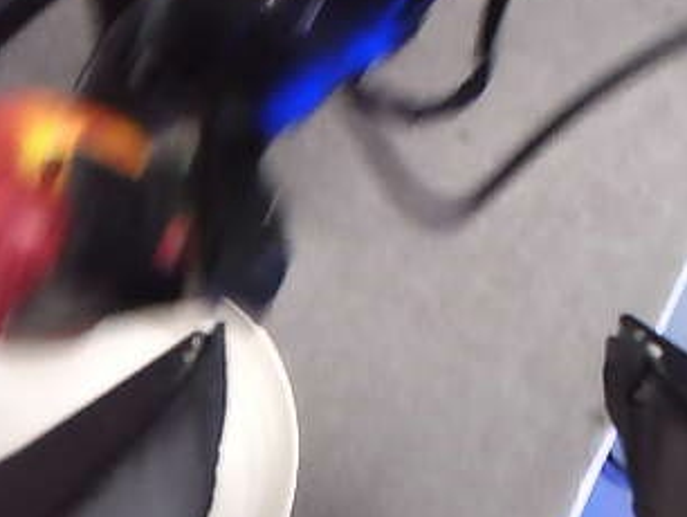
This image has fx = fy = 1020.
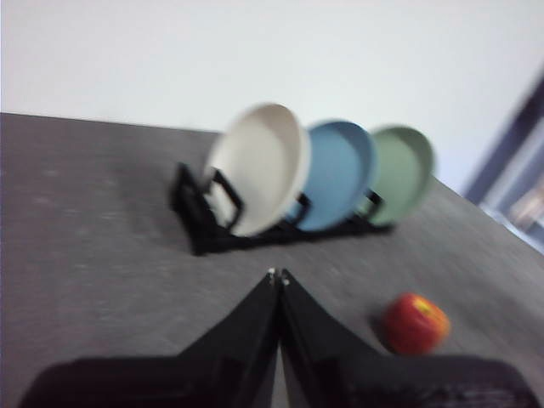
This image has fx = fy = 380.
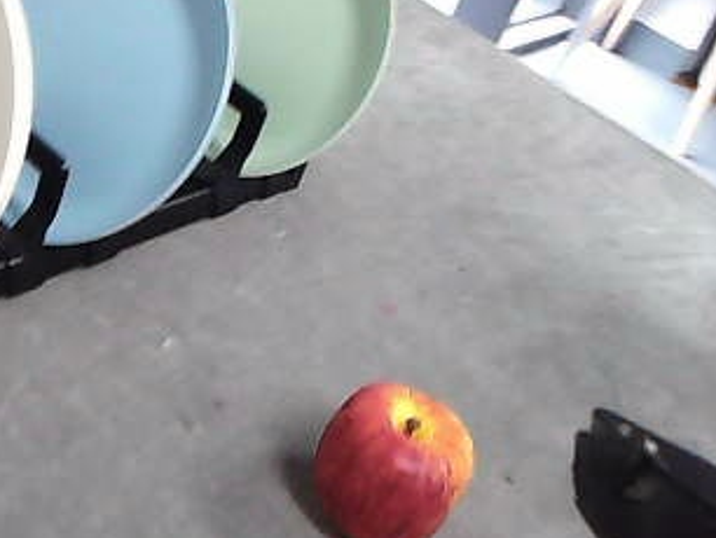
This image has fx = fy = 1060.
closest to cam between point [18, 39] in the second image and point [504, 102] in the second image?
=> Point [18, 39] in the second image
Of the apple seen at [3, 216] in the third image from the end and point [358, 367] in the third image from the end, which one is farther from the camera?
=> Point [358, 367] in the third image from the end
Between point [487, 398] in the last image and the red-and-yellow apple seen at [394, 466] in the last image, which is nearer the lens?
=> The red-and-yellow apple seen at [394, 466] in the last image
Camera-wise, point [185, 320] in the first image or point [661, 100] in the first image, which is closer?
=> Point [185, 320] in the first image
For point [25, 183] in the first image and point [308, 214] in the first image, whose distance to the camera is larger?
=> Point [308, 214] in the first image
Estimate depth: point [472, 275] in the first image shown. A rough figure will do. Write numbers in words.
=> Forty-eight centimetres
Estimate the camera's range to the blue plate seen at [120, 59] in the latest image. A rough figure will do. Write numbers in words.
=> Fifty-seven centimetres
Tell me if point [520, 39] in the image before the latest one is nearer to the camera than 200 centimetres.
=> Yep
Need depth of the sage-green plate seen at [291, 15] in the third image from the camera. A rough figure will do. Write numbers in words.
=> Seventy centimetres
